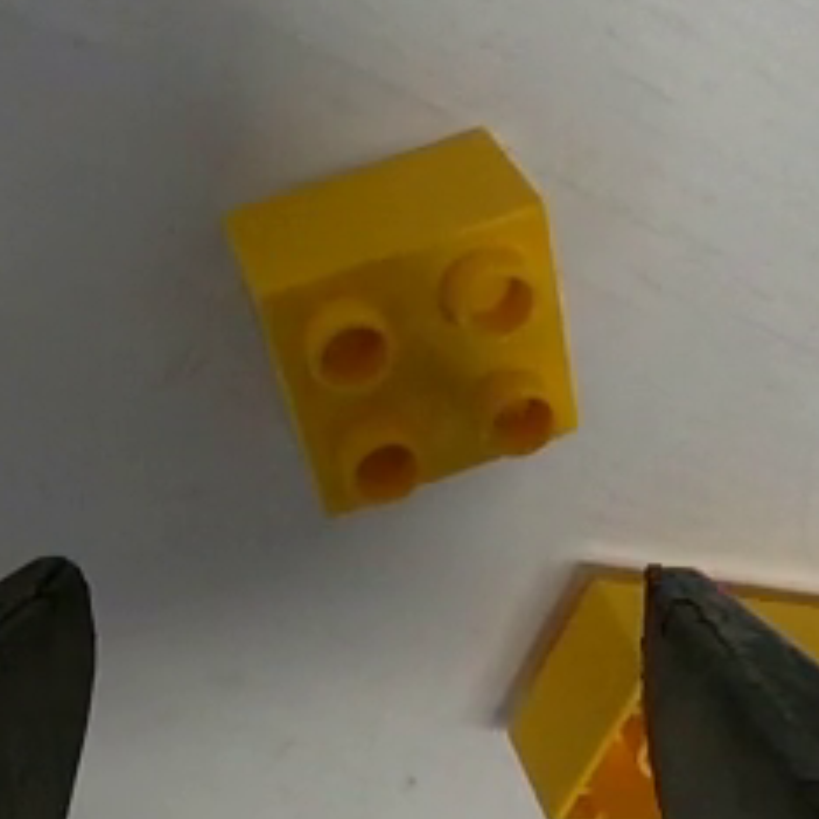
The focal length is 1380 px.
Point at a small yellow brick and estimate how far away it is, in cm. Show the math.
Position in the image: (397, 316)
Opposite edges: (366, 165), (473, 468)
Size in pixels = sqrt((473 - 366)^2 + (468 - 165)^2) = 321 px
Actual size ≈ 3.6 cm
Distance = focal length * actual size / size in pixels = 1380 * 3.6 / 321 = 15.5 cm
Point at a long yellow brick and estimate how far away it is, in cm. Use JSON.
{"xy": [586, 712], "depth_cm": 19.3}
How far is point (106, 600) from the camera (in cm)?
18.0
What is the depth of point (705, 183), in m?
0.169
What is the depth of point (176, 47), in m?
0.140
